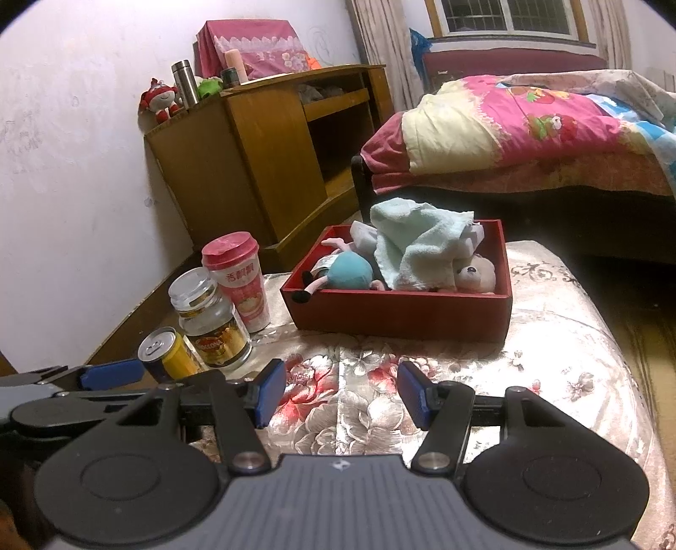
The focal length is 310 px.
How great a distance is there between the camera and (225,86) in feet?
2.73

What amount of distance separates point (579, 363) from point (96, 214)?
1.25m

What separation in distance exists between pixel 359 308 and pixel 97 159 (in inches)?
40.56

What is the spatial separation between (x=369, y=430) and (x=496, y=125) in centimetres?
54.2

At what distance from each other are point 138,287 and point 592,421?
125.6 centimetres

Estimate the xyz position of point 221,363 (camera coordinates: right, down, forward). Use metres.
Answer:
(-0.160, 0.091, 0.393)

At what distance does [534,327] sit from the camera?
33.6 centimetres

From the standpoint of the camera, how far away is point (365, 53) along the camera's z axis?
229.8cm

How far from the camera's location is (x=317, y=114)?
1045 millimetres

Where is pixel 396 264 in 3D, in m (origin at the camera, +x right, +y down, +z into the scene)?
(0.069, -0.038, 0.394)

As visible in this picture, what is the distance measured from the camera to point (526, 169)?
0.48 meters

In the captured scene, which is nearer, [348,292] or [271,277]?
[348,292]

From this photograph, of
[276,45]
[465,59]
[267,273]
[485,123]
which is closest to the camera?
[485,123]

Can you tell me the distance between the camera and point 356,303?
375mm

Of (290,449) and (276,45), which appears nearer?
(290,449)

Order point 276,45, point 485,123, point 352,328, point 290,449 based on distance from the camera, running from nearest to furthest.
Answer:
point 290,449, point 352,328, point 485,123, point 276,45

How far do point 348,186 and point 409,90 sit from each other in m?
1.81

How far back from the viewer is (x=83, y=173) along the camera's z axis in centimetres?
71.3

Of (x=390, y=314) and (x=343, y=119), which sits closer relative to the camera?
(x=390, y=314)

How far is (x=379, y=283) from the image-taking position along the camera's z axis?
384 millimetres

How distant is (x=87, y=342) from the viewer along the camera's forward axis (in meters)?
0.79

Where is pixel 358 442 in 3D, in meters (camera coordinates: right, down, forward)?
(0.017, 0.146, 0.289)

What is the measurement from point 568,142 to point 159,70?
4.434 ft
